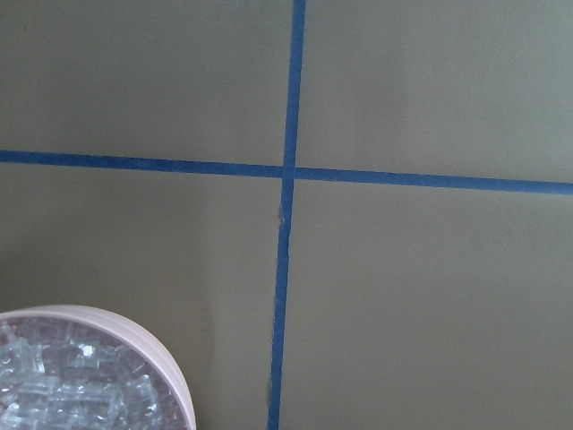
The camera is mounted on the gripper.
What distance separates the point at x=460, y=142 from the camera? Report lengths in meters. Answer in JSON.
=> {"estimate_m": 0.353}
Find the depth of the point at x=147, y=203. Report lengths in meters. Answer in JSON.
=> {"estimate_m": 0.347}
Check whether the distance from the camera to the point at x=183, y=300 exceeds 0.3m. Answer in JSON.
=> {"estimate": true}
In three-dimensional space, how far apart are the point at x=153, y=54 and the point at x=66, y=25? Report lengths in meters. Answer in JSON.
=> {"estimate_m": 0.073}
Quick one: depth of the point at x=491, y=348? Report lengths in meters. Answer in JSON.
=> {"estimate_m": 0.370}
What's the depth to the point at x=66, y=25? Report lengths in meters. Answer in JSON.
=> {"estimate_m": 0.333}
